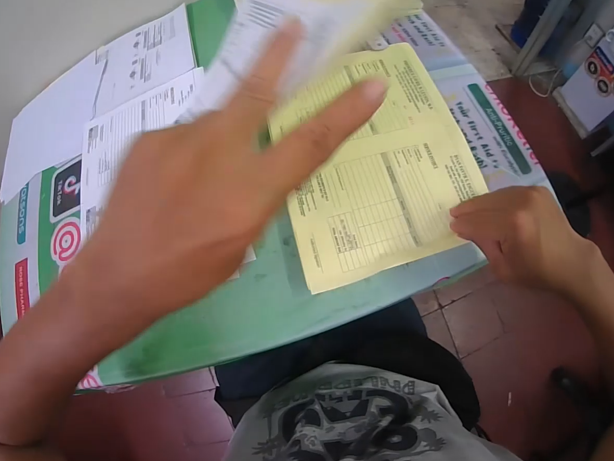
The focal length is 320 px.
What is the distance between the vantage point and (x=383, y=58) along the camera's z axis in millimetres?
370

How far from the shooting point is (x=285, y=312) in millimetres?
320

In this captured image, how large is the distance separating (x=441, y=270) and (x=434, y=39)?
1.174 ft

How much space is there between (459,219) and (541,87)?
4.846 feet

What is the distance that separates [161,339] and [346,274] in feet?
0.719

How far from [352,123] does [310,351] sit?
39.4cm

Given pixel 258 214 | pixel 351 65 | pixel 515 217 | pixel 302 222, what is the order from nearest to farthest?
pixel 258 214
pixel 515 217
pixel 302 222
pixel 351 65

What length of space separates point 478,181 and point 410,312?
280 millimetres

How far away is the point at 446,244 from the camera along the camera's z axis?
0.301m

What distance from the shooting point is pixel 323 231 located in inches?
12.56

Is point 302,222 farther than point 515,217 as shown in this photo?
Yes

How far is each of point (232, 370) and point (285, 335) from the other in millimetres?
228

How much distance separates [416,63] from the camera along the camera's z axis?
0.357 meters

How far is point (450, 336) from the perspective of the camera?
3.113ft

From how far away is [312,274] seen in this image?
12.12 inches

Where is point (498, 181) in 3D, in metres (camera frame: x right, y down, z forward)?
(0.232, -0.056, 0.335)

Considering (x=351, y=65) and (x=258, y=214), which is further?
(x=351, y=65)

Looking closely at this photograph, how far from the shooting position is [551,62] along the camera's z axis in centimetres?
108.2

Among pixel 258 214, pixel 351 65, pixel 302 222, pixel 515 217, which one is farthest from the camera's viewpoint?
pixel 351 65

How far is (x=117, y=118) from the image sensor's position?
1.260 feet

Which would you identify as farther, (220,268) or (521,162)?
(521,162)

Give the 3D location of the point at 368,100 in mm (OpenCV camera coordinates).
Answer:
(28, -60, 136)

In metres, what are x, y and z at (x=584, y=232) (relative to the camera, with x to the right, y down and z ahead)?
(1.199, 0.036, 0.990)
